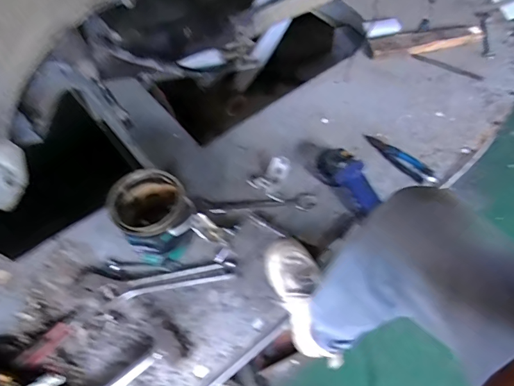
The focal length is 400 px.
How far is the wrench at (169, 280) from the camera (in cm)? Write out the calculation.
Opposite edges: (118, 295), (235, 270)
Physical span across the line of sight ≈ 27.1 cm
Apparent span = √((235 - 118)² + (295 - 270)²) = 120 px
Depth = focal length · physical span / apparent span = 400 · 27.1 / 120 = 90.3 cm
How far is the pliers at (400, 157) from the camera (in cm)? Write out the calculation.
Opposite edges: (366, 134), (435, 183)
Physical span across the line of sight ≈ 22.9 cm
Apparent span = √((435 - 366)² + (183 - 134)²) = 85 px
Depth = focal length · physical span / apparent span = 400 · 22.9 / 85 = 107.8 cm
